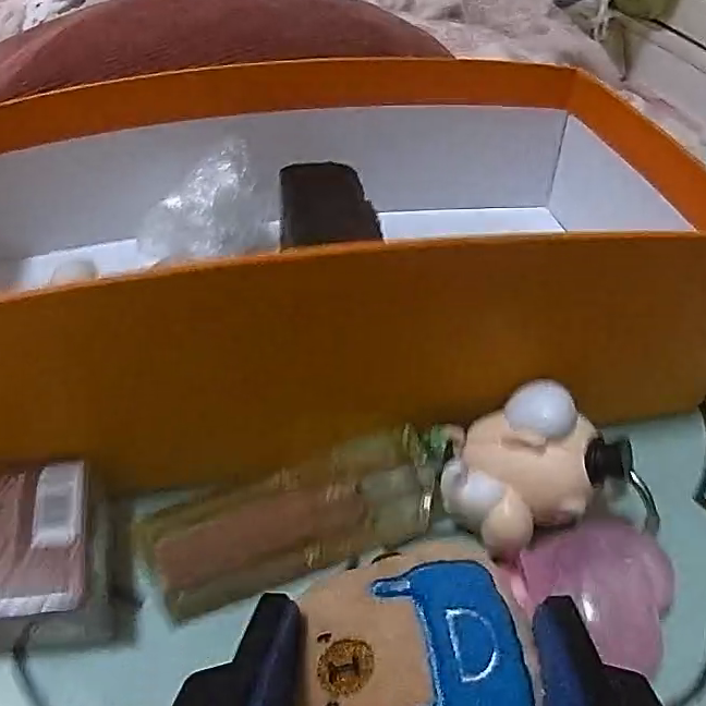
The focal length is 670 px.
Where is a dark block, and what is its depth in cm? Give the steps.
Pixel: (324, 206)
Opposite edges: (280, 207), (367, 200)
Size in pixels = √((367 - 280)² + (207 - 200)²) = 87 px
Real size ≈ 2.6 cm
Distance from the camera = focal length × real size / size in pixels = 670 × 2.6 / 87 = 20.0 cm
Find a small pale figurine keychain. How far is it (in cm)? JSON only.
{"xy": [536, 467], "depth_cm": 14.6}
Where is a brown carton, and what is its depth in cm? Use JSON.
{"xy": [2, 555], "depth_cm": 12.5}
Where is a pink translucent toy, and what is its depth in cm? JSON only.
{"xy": [607, 593], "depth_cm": 14.1}
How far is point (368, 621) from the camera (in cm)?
11.4
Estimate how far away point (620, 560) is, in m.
0.146
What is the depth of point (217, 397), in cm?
13.9
